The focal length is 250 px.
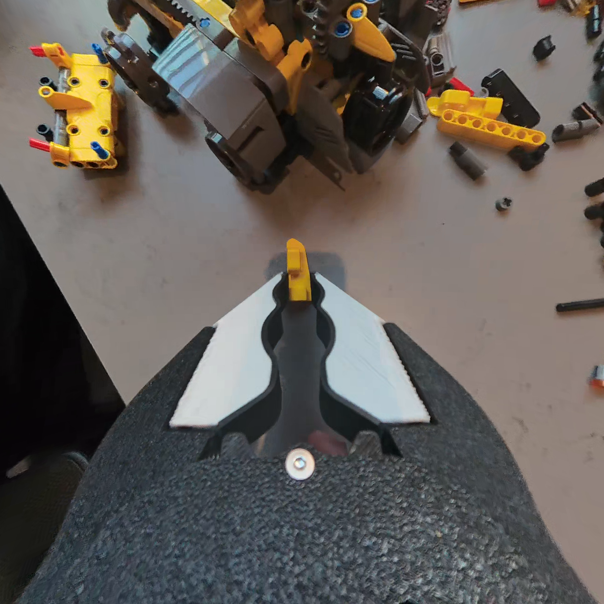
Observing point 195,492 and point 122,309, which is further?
point 122,309

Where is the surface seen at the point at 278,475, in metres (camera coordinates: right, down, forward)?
(-0.005, 0.034, 0.050)

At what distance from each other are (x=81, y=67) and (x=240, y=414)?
0.23 meters

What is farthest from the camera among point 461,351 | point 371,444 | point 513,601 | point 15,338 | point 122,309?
point 15,338

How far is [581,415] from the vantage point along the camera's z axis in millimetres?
135

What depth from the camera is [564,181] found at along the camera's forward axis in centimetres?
14.2

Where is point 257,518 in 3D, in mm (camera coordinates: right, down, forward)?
(-8, 38, 44)

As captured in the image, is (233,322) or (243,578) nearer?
(243,578)

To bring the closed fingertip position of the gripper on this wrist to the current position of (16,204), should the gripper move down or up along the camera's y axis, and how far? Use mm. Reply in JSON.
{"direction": "up", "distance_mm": 54}

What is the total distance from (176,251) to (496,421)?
213 mm

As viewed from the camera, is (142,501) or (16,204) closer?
(142,501)

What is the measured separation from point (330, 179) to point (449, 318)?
108mm

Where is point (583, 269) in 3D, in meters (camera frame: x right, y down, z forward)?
(0.154, -0.018, 0.138)

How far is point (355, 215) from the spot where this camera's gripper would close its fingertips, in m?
0.05

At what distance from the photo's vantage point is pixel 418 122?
0.14 m

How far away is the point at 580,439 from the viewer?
0.440 ft

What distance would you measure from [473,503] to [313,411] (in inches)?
4.30

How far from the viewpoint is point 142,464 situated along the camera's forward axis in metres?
0.06

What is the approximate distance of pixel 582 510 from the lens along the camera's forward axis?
0.433 feet

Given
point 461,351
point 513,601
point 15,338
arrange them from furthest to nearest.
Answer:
1. point 15,338
2. point 461,351
3. point 513,601

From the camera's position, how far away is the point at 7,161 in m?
0.18

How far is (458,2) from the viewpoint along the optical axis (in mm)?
153

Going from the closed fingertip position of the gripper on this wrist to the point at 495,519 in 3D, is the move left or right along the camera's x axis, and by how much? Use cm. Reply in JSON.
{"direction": "right", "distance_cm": 3.7}

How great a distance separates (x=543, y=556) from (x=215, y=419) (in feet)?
0.22

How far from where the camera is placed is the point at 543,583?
39mm

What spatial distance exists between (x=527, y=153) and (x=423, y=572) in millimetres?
189

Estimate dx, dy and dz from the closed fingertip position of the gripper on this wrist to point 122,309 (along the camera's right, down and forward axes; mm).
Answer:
(-117, 19, 12)
